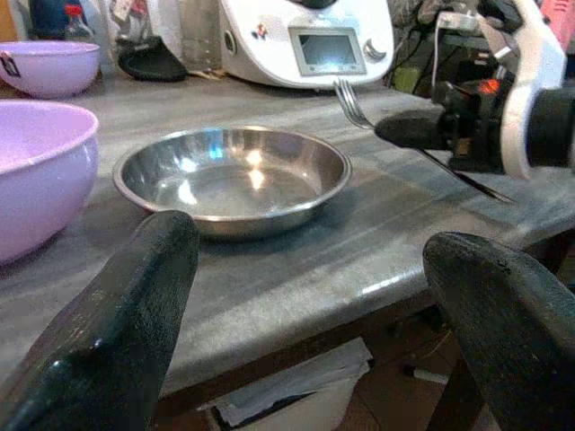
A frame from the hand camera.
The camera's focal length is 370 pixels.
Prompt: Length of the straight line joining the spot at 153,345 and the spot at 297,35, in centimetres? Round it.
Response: 58 centimeters.

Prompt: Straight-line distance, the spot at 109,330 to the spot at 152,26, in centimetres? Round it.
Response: 70 centimeters.

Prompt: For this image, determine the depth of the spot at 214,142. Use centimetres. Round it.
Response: 30 centimeters.

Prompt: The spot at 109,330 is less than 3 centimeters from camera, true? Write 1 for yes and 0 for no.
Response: 0

